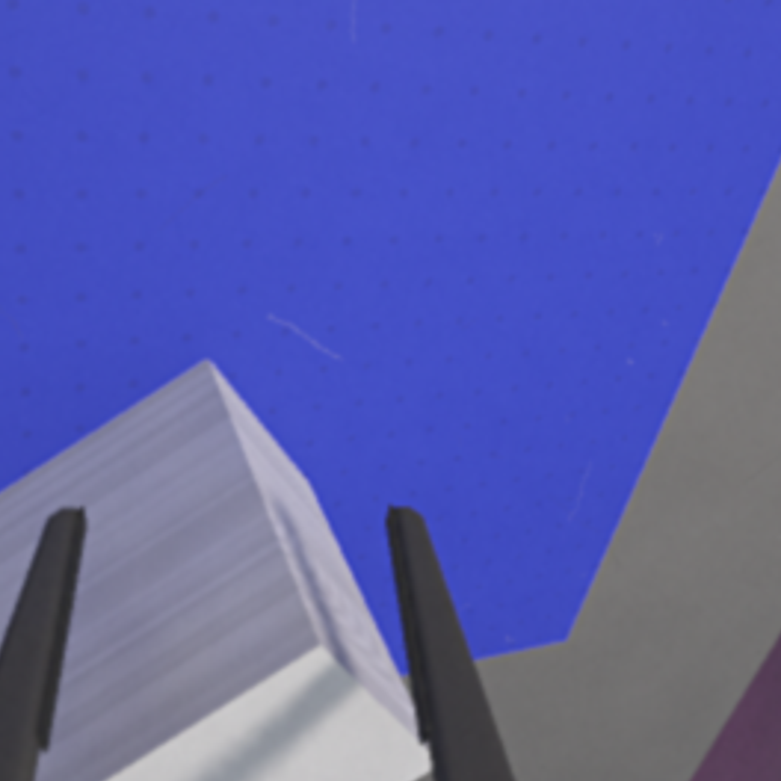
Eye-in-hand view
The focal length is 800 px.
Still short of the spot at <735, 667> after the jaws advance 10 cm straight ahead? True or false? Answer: False.
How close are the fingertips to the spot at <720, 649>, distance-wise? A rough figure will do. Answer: 31 cm.
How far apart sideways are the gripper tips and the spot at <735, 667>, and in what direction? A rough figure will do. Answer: Right by 22 cm.
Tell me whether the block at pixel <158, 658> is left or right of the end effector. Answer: Left.
